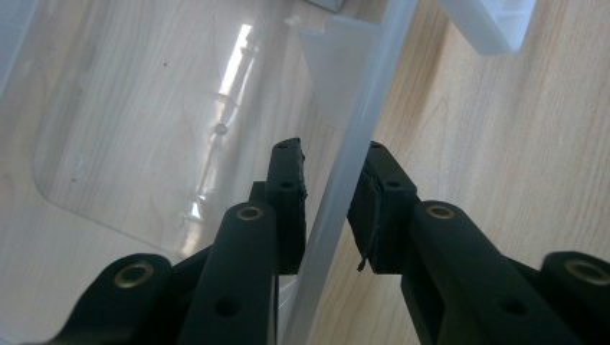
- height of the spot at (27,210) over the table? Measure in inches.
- Its height is 0.0 inches.
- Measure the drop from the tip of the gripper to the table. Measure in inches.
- The drop is 2.0 inches.
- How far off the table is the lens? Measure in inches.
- The camera is at 6.4 inches.
